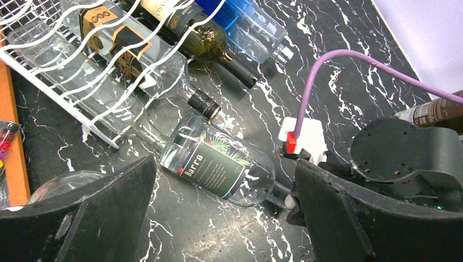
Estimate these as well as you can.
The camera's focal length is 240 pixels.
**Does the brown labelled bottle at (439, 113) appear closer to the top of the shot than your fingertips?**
Yes.

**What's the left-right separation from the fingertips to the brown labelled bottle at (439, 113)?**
Roughly 350 mm to the right for the brown labelled bottle at (439, 113).

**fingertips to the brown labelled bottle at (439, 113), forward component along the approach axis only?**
The brown labelled bottle at (439, 113): 187 mm.

